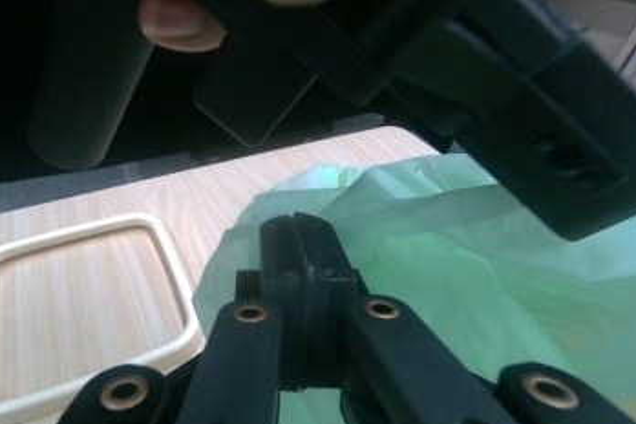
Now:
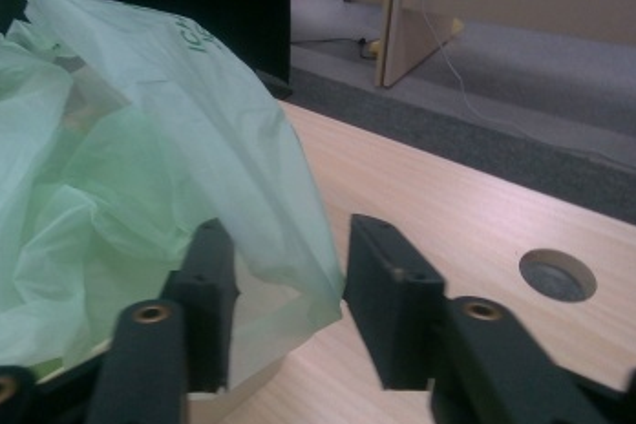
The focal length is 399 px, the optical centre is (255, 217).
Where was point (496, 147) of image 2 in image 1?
out of view
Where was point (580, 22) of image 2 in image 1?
out of view
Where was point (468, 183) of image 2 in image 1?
out of view
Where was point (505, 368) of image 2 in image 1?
on the gripper
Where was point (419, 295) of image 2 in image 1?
on the gripper
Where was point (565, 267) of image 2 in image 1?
out of view
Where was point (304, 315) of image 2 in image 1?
out of view
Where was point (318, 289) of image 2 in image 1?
out of view
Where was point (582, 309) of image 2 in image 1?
out of view
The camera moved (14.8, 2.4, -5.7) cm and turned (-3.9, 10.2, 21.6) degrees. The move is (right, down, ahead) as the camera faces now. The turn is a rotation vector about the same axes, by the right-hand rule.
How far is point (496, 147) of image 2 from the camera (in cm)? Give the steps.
Same point in image 1: out of view, so can't triangulate
Depth by eye ≈ 137.9 cm
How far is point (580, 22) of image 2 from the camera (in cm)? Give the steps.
Same point in image 1: out of view, so can't triangulate
Depth by eye ≈ 116.0 cm
